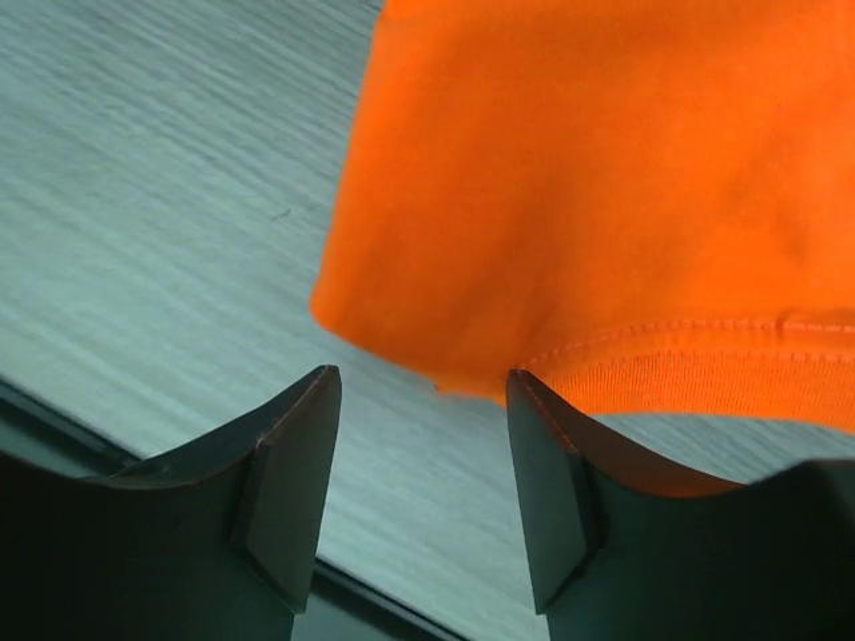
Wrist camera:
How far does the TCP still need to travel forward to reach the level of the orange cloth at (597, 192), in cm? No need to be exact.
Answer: Something like 3 cm.
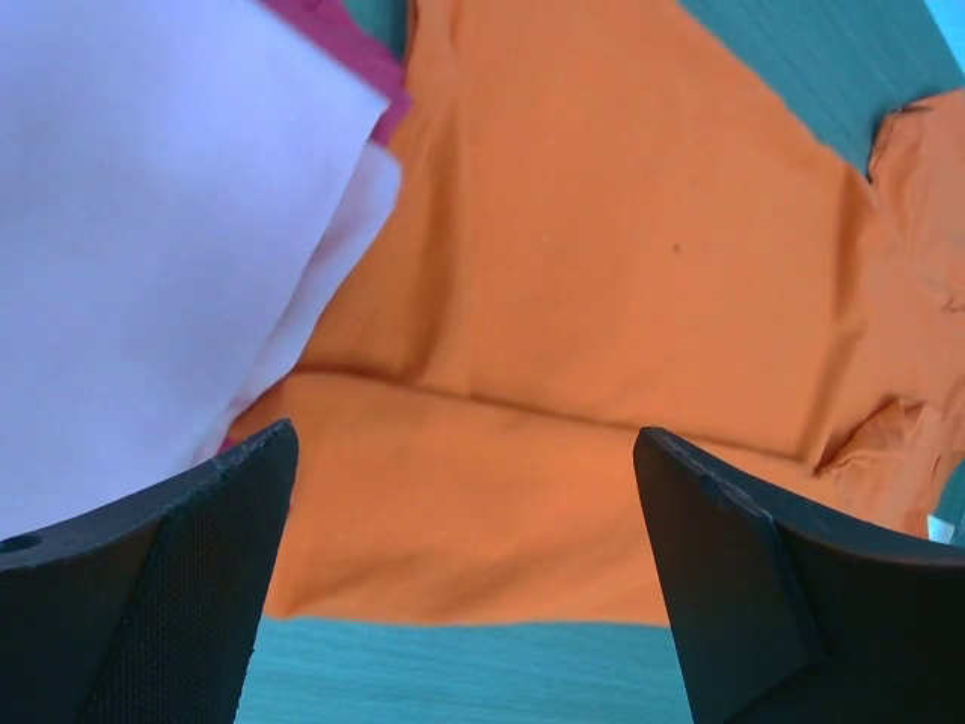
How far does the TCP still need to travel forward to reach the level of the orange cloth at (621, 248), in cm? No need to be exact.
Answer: Something like 16 cm.
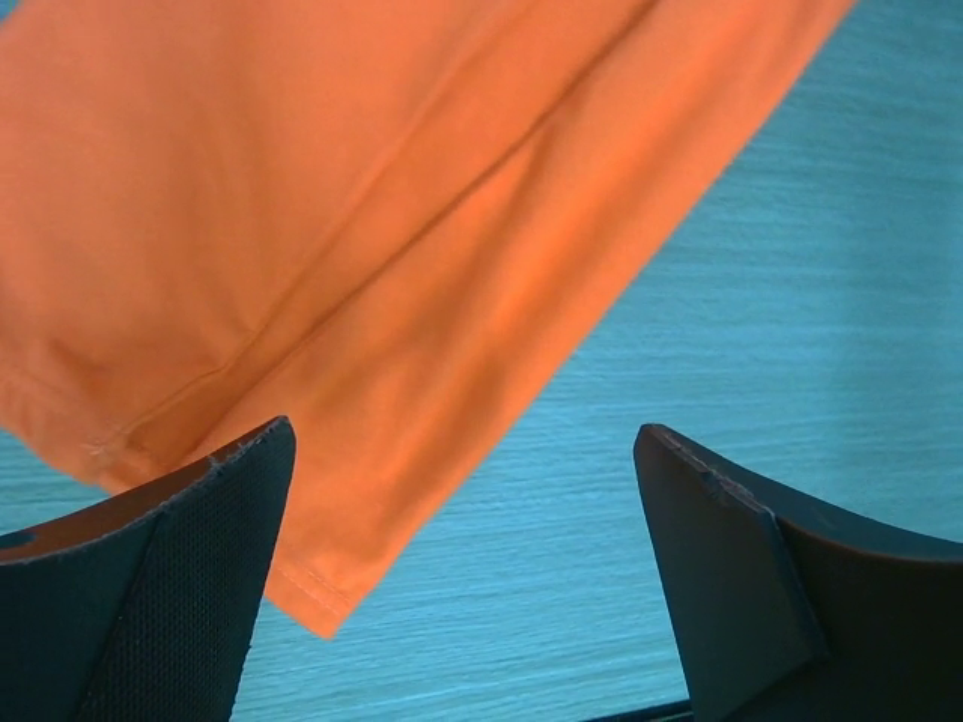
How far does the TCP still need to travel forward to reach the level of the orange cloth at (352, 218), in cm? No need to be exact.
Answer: Something like 11 cm.
